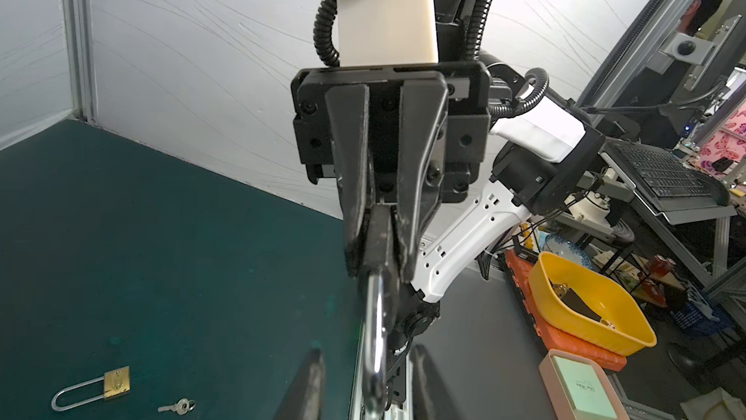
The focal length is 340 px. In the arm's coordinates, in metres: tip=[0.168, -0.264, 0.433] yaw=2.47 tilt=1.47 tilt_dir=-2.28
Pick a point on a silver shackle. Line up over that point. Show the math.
Silver shackle: at (375, 329)
Spot straight below the gripper: below the picture
Error right in the picture ~ 0.001 m
Error up in the picture ~ 0.006 m
Picture right, in the arm's axes = (cos(yaw), sin(yaw)) = (cos(2.47), sin(2.47)) = (-0.783, 0.622)
Picture up, in the arm's axes = (-sin(yaw), cos(yaw)) = (-0.622, -0.783)
Move = error right * picture right + error up * picture up = 0.001 * (-0.783, 0.622) + 0.006 * (-0.622, -0.783) = (-0.005, -0.004) m
New position = tip + move = (0.168, -0.264) + (-0.005, -0.004) = (0.163, -0.268) m
Distance to move = sqrt((-0.005)**2 + (-0.004)**2) = 0.006 m
Lined up before the move (within 0.02 m)? 0.006 < 0.02, so yes
